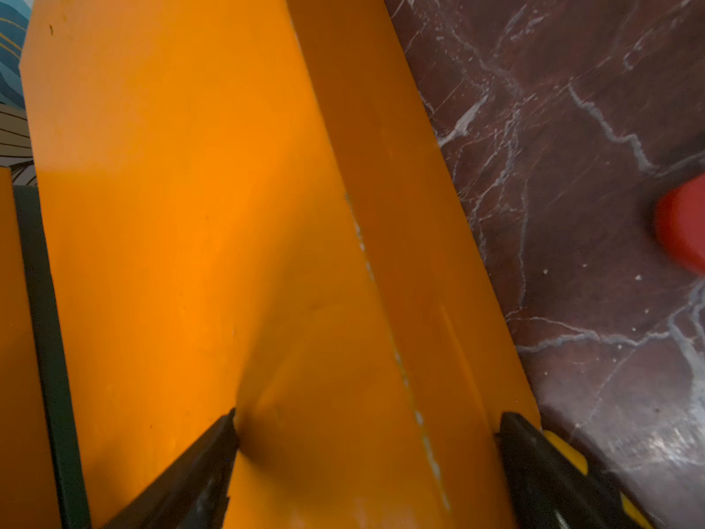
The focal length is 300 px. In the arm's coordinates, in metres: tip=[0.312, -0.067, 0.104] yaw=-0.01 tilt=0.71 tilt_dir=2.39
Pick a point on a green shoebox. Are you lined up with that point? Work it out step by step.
Green shoebox: pixel (43, 297)
Spot straight below the gripper: (369, 429)
Gap right in the picture ~ -0.318 m
Gap up in the picture ~ 0.018 m
Picture right, in the arm's axes = (cos(yaw), sin(yaw)) = (cos(-0.01), sin(-0.01)) = (1.000, -0.010)
Picture up, in the arm's axes = (-sin(yaw), cos(yaw)) = (0.010, 1.000)
Move = gap right * picture right + gap up * picture up = -0.318 * (1.000, -0.010) + 0.018 * (0.010, 1.000) = (-0.318, 0.021) m
Target = tip + move = (0.312, -0.067) + (-0.318, 0.021) = (-0.006, -0.046) m
Length of the move = sqrt((-0.318)**2 + 0.021**2) = 0.319 m
Lined up (within 0.02 m)? 0.319 >= 0.02, so no
